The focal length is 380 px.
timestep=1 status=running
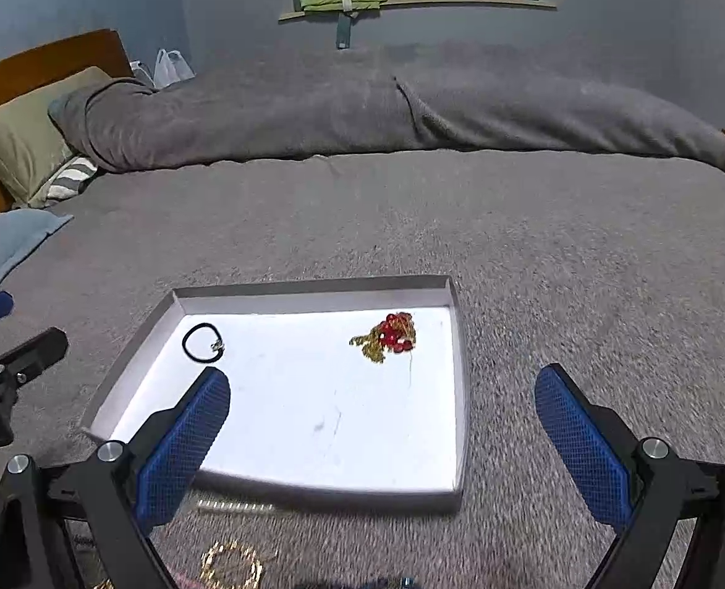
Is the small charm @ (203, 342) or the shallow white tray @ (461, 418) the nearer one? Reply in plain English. From the camera's viewpoint, the closer of the small charm @ (203, 342) and the shallow white tray @ (461, 418) is the shallow white tray.
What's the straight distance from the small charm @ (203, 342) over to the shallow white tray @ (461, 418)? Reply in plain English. Measured point to point, the small charm @ (203, 342) and the shallow white tray @ (461, 418) are 0.256 metres apart.
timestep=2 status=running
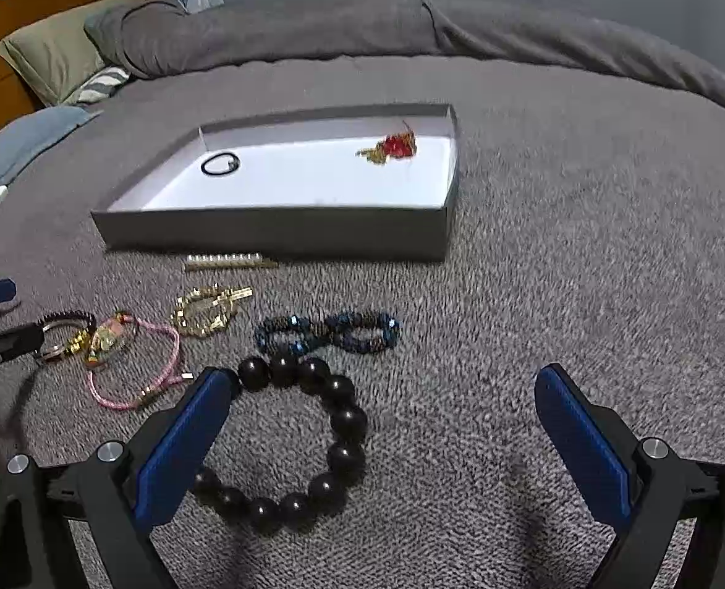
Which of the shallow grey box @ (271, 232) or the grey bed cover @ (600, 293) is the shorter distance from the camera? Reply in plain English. Of the two, the shallow grey box @ (271, 232) and the grey bed cover @ (600, 293), the one nearest the camera is the grey bed cover.
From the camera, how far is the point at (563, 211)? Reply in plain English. From the viewpoint of this photo, the point at (563, 211) is 0.240 metres away.
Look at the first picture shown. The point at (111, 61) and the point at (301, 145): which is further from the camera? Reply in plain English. Between the point at (111, 61) and the point at (301, 145), the object deeper in the scene is the point at (111, 61).
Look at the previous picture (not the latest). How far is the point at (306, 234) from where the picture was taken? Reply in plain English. Relative to the camera, the point at (306, 234) sits at a depth of 0.485 metres.
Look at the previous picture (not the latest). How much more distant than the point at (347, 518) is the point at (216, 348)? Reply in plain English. The additional distance from the camera to the point at (216, 348), beyond the point at (347, 518), is 0.140 metres.
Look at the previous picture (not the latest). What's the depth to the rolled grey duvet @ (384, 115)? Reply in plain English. The camera's distance to the rolled grey duvet @ (384, 115) comes out to 0.666 metres.
